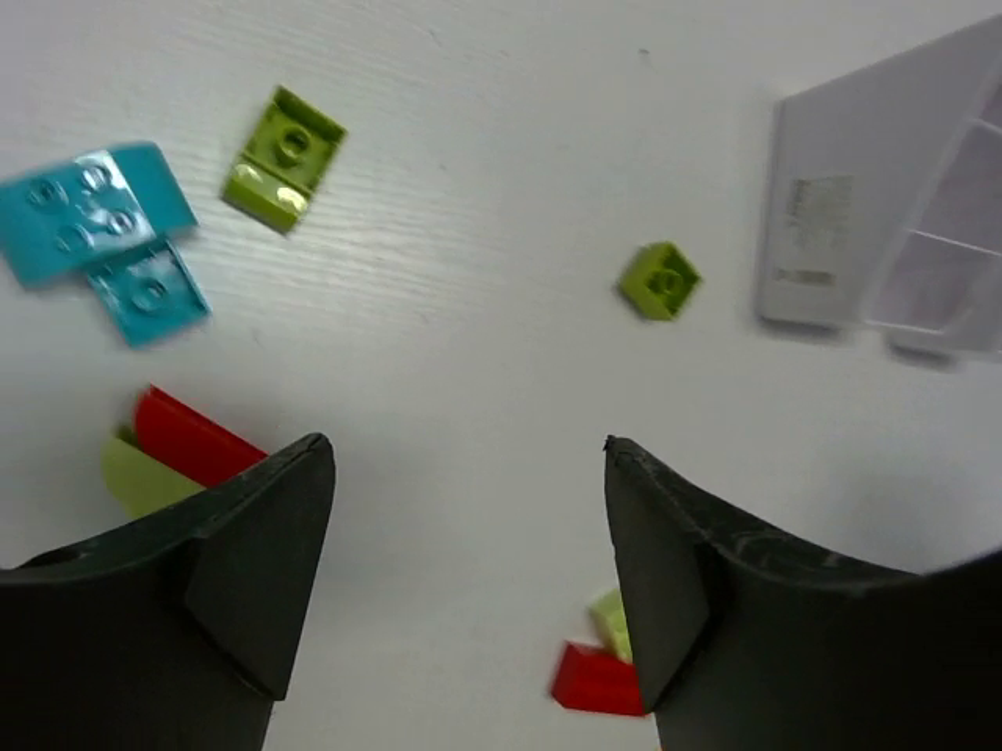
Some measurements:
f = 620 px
Which of these two is further from the camera: the green lego @ column 279, row 168, the small lime brick @ column 606, row 610?
Of the green lego @ column 279, row 168 and the small lime brick @ column 606, row 610, the more distant from the viewpoint is the small lime brick.
Please, the length of the green lego @ column 279, row 168 in centimeters?
The span of the green lego @ column 279, row 168 along its longest direction is 5.0 cm.
